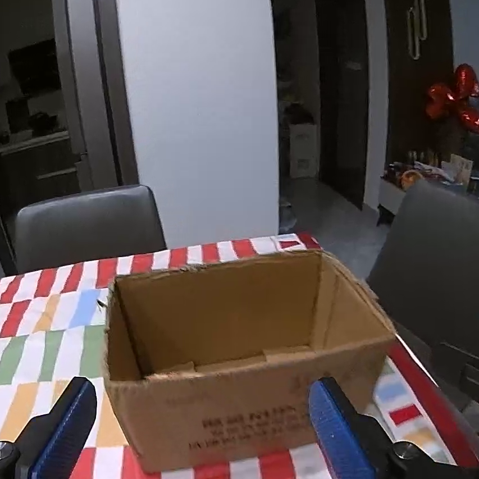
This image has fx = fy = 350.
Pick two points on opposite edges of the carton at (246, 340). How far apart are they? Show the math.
Actual size ≈ 19.7 cm
Edge pixels: (235, 261), (263, 454)
Size in pixels = √((263 − 235)² + (454 − 261)²) = 195 px
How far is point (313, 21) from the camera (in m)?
2.51
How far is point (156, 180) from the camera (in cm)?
136.9
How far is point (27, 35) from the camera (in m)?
2.33
